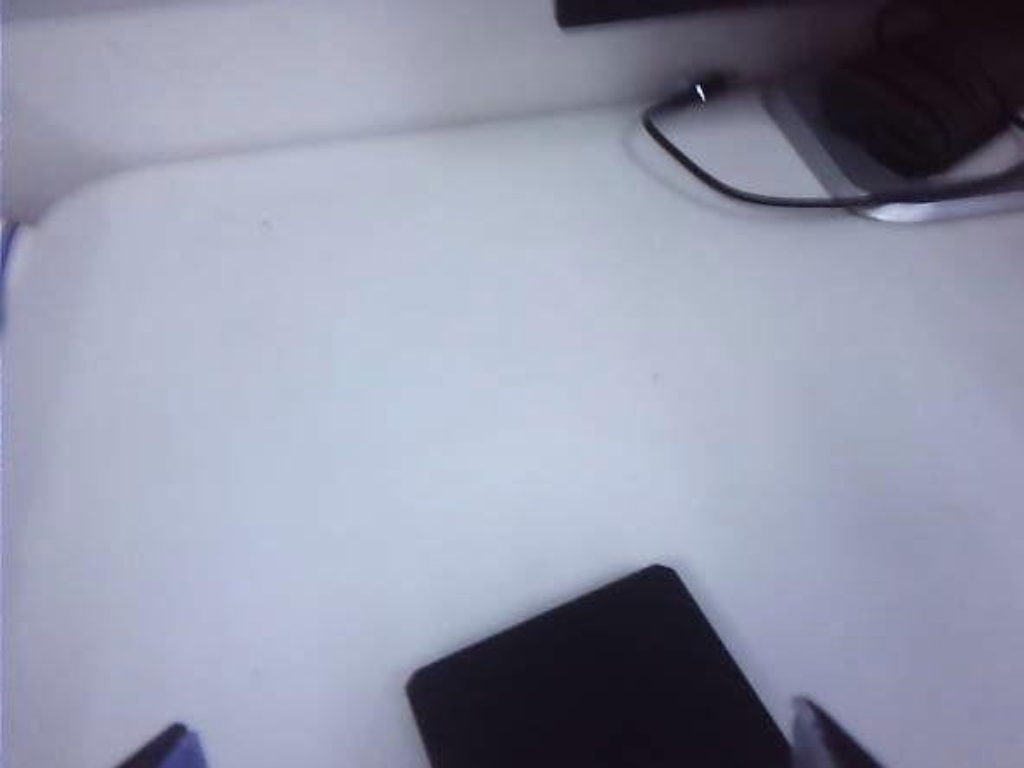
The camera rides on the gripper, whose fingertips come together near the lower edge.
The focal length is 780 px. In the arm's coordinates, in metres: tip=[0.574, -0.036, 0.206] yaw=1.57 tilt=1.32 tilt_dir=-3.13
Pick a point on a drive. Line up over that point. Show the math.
Drive: pixel (597, 720)
Going straight down, the gripper lands: below the image
Gap right in the image ~ 0.013 m
Gap up in the image ~ 0.048 m
Image right, in the arm's axes = (cos(yaw), sin(yaw)) = (cos(1.57), sin(1.57)) = (0.001, 1.000)
Image up, in the arm's axes = (-sin(yaw), cos(yaw)) = (-1.000, 0.001)
Move = gap right * image right + gap up * image up = 0.013 * (0.001, 1.000) + 0.048 * (-1.000, 0.001) = (-0.048, 0.013) m
New position = tip + move = (0.574, -0.036) + (-0.048, 0.013) = (0.526, -0.023) m
Length of the move = sqrt((-0.048)**2 + 0.013**2) = 0.050 m
Lined up before moving (within 0.02 m)? 0.050 >= 0.02, so no
